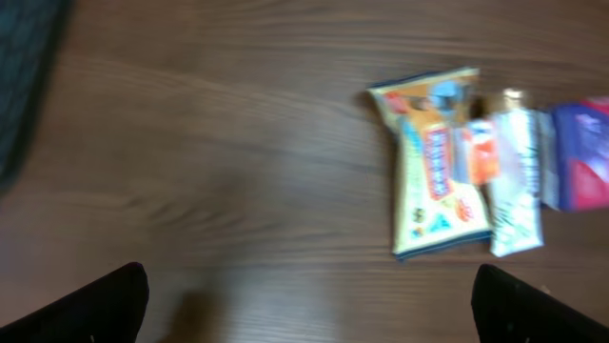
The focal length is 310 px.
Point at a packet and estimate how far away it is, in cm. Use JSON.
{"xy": [422, 101], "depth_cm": 34.7}
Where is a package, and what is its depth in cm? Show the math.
Pixel: (574, 144)
Edge pixels: (574, 103), (574, 211)
Size in pixels = 211 - 103 = 108 px
Actual size ≈ 13.2 cm
Distance from the camera = focal length · actual size / size in pixels = 310 · 13.2 / 108 = 37.9 cm
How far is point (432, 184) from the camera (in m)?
0.378
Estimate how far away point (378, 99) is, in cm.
36.1
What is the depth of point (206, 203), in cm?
38.5
